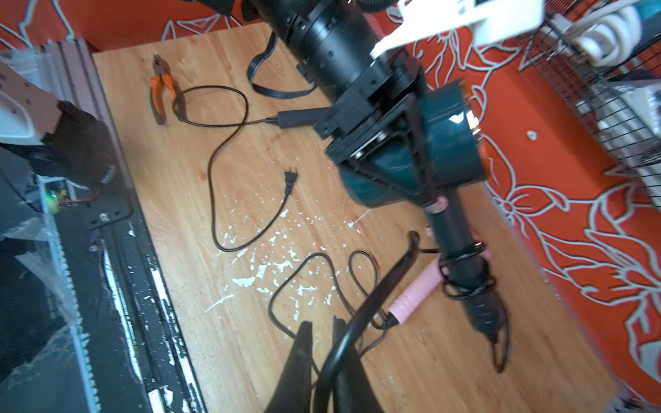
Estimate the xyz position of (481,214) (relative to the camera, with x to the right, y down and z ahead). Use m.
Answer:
(0.385, 0.031, 0.563)

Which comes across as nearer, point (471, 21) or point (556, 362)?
point (471, 21)

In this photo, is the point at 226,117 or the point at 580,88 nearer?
the point at 580,88

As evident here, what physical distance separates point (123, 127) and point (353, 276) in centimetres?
53.7

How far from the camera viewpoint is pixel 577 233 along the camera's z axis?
484 mm

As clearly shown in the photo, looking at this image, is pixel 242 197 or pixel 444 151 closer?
pixel 444 151

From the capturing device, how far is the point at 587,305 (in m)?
0.516

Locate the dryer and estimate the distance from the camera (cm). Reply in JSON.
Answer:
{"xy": [447, 136], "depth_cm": 15.7}

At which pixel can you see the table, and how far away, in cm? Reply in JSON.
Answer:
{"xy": [172, 215], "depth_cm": 43.0}

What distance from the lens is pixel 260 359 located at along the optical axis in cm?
38.6

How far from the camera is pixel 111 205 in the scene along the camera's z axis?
0.410 m

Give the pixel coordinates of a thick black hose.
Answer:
[376, 296]

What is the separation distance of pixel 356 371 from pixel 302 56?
18.8cm

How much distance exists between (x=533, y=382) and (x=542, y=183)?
1.244ft

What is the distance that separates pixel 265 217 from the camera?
0.461m

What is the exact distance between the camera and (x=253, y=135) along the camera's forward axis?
1.688 feet

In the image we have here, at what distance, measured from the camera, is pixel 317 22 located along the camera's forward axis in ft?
0.534

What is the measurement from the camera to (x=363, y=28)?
0.550ft

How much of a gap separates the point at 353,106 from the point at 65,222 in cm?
52.6

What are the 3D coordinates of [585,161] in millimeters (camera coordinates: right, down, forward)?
(493, -68, 433)
